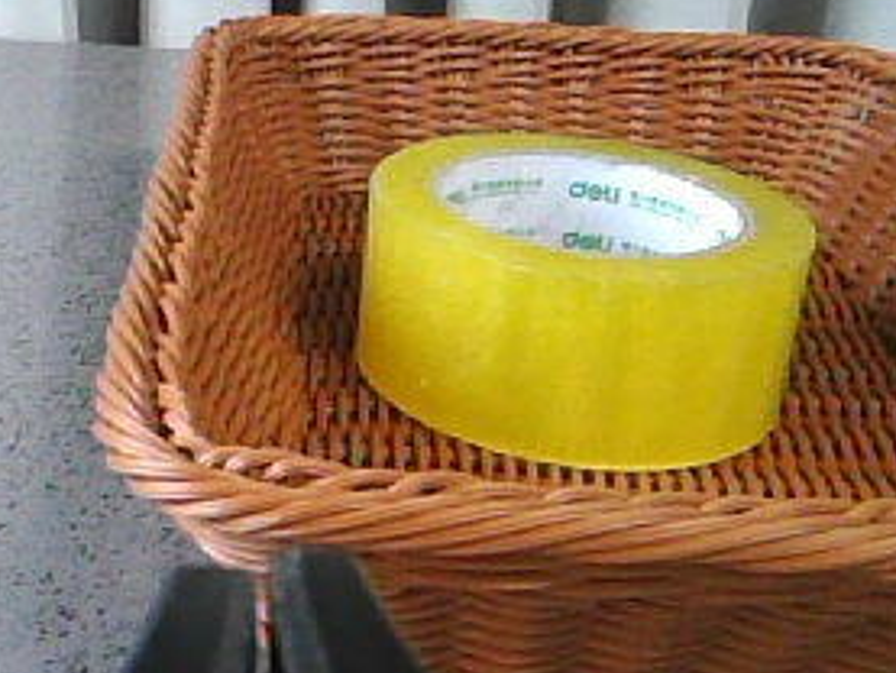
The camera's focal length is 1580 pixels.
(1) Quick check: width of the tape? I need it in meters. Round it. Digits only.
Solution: 0.10
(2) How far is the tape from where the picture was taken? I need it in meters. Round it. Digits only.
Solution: 0.35
